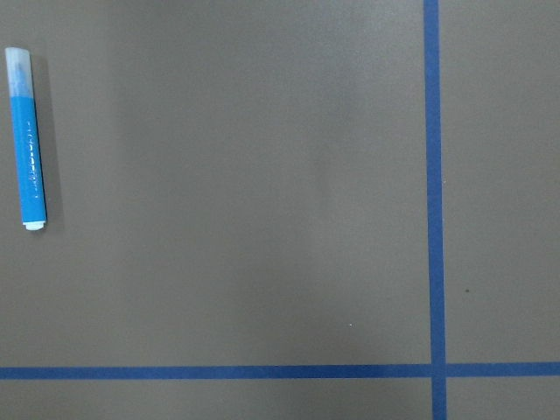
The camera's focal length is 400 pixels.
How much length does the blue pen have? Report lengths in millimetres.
135 mm

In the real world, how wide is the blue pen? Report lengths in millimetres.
16 mm

